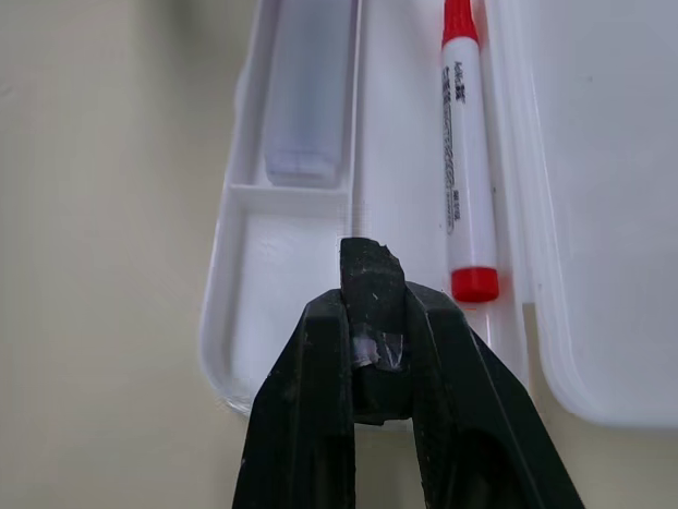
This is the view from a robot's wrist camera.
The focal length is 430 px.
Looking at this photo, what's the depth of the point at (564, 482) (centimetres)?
6

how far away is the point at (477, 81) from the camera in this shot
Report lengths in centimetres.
16

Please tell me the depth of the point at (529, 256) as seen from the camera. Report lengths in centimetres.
14

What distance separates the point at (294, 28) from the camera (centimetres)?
17

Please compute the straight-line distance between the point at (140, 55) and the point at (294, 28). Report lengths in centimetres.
6

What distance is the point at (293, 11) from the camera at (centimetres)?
17

